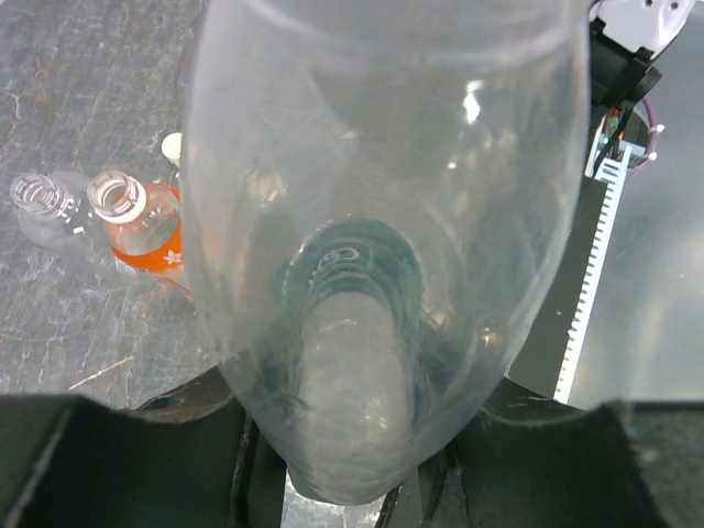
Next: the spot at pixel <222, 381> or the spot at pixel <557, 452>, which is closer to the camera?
spot at pixel <557, 452>
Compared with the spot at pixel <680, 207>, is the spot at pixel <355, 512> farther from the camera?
no
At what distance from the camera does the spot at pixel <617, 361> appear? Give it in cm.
44.1
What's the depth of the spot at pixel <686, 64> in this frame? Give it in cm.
55.0
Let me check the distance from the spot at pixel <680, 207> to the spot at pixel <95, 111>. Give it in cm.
70.8
